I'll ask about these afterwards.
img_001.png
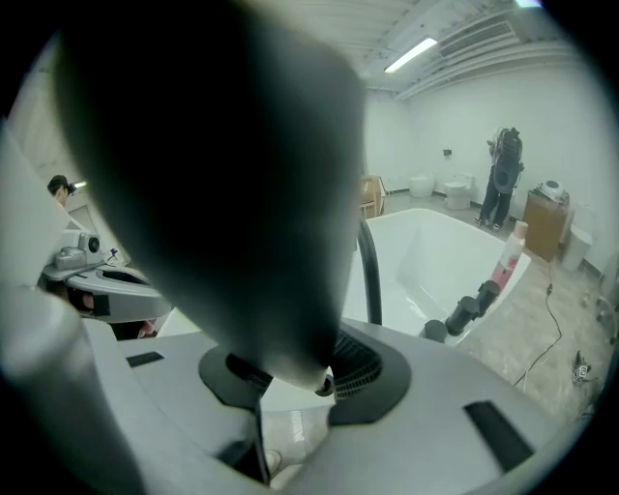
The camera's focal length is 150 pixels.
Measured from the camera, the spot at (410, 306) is 0.72 meters away.
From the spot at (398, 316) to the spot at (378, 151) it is 3.80 meters.
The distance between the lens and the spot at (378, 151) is 3.08 meters.
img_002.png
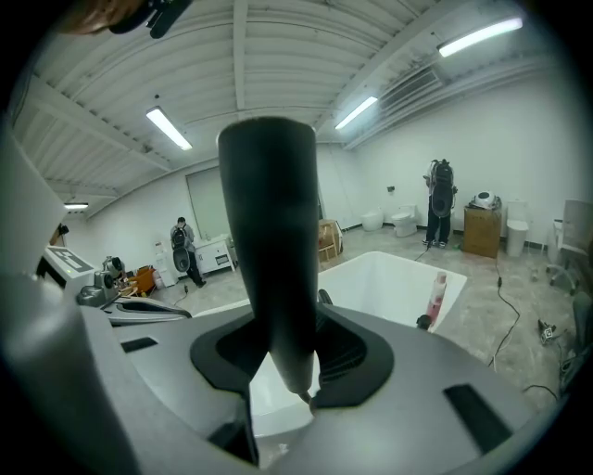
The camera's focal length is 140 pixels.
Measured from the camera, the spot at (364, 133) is 2.85 meters away.
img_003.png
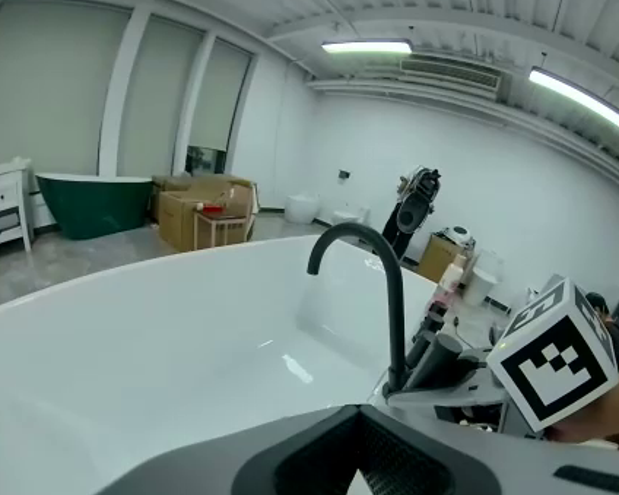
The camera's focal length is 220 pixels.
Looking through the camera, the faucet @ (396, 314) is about 0.30 meters away.
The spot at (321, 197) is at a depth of 4.41 meters.
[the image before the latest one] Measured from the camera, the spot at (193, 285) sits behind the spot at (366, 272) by 1.63 meters.
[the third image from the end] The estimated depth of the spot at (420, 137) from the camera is 2.66 meters.
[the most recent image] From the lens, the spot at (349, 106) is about 3.83 meters away.
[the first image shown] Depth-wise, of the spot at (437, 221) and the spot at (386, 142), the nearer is the spot at (437, 221).
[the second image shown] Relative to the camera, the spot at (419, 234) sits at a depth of 2.50 meters.
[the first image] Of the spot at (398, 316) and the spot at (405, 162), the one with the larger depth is the spot at (405, 162).
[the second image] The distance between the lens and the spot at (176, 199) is 2.89 meters.
